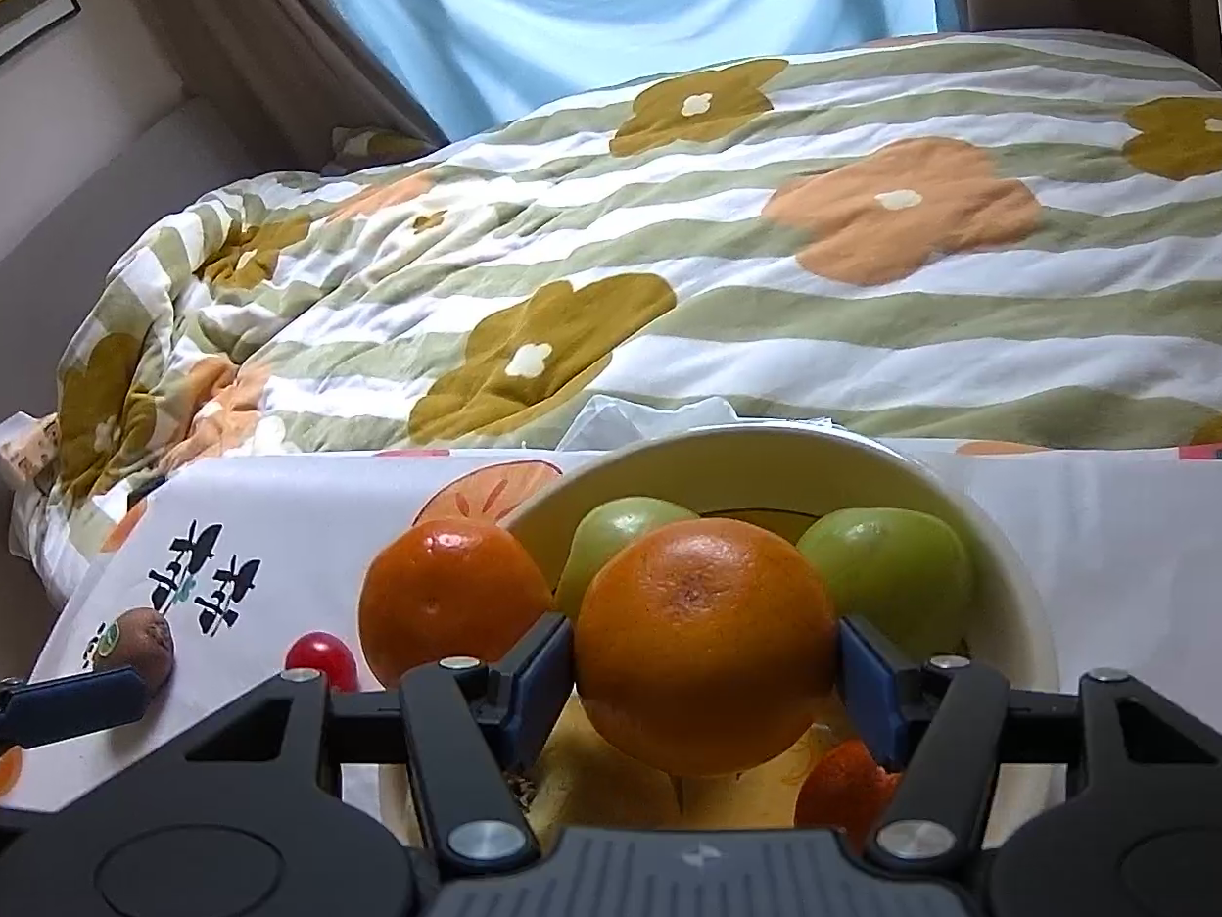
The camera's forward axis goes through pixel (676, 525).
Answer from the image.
The camera defines the axes x right, y down, z forward. What's the position of the kiwi relative to it in centimeters? Answer: (-29.6, 9.9, 29.1)
